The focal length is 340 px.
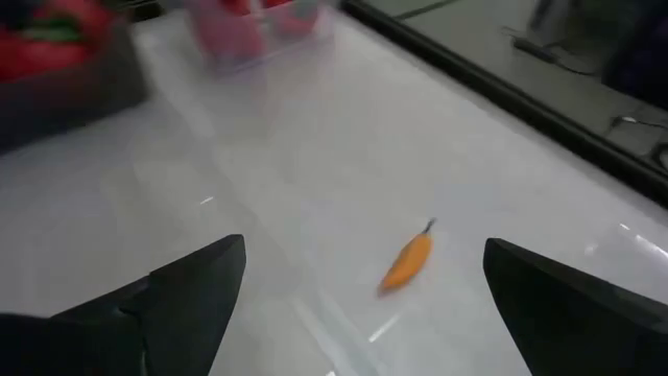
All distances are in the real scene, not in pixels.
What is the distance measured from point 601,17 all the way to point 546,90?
4.142 feet

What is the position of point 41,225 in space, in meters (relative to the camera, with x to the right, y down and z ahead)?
(-0.215, 0.026, 0.245)

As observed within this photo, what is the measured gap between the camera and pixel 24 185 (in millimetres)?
266

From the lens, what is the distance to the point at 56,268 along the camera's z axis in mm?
225

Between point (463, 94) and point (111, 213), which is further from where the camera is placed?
point (463, 94)

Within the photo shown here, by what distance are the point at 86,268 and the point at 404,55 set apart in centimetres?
38.5

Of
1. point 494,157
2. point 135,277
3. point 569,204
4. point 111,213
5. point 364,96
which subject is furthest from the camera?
point 364,96

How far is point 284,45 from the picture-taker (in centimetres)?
40.7

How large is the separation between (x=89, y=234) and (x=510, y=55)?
227.2cm

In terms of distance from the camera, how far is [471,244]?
0.252m

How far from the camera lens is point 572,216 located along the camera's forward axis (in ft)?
0.894

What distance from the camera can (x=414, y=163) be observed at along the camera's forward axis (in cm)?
30.2

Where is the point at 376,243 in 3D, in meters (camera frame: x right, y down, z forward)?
(0.031, 0.040, 0.249)

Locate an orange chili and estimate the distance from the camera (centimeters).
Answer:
[406, 259], 23.6 centimeters

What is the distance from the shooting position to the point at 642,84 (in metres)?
1.801

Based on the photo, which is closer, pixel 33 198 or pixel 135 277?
pixel 135 277

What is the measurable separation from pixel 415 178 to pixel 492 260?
0.635ft

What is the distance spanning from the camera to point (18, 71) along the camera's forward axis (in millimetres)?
265
